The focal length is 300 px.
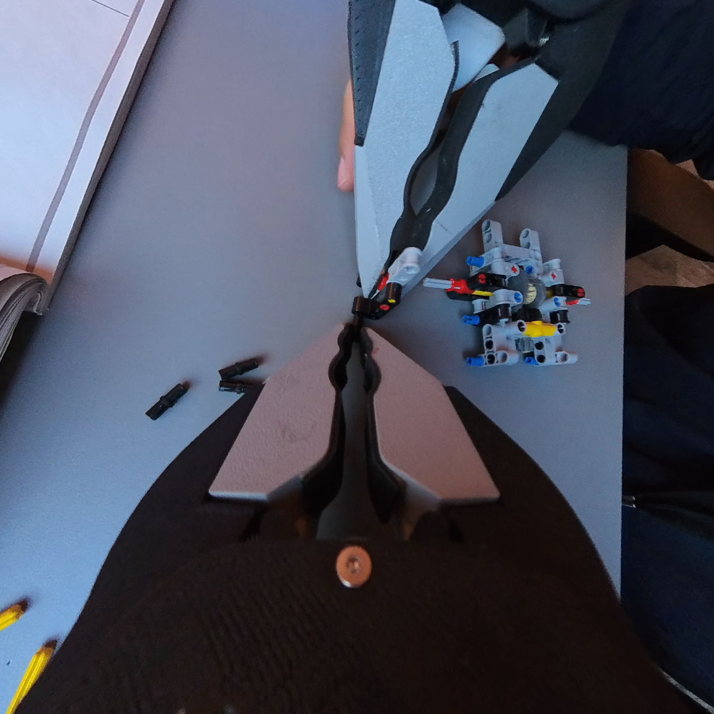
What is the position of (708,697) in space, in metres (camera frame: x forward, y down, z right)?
(0.180, 0.204, 0.211)

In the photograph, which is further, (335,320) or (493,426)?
(335,320)

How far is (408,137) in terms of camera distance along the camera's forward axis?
11.1 centimetres

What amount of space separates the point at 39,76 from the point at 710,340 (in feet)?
1.253

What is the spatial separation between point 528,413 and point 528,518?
5.75 inches

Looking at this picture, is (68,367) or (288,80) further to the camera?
(288,80)

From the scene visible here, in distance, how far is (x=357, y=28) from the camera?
3.72 inches

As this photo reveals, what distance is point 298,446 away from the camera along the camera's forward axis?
0.246ft

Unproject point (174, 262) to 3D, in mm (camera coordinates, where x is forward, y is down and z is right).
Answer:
(131, -41, -79)

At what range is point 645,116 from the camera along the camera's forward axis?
229 mm

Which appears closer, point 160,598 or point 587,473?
point 160,598

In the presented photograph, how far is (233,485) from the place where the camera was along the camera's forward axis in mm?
66

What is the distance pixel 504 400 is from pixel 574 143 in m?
0.234

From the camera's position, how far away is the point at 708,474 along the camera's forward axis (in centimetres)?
18.0

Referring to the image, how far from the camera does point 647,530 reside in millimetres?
198

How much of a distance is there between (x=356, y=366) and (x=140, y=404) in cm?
9.3

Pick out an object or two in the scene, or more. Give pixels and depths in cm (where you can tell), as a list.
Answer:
- black pin [358, 317]
- grey table [193, 193]: 13.8 cm

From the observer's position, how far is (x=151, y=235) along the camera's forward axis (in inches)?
5.08
